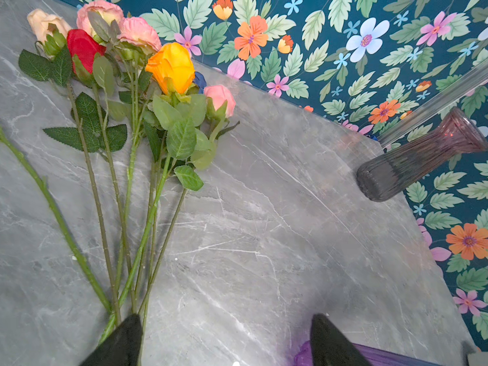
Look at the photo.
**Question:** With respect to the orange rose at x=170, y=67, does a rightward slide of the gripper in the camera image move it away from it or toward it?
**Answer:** away from it

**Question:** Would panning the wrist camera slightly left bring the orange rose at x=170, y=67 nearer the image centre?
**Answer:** yes

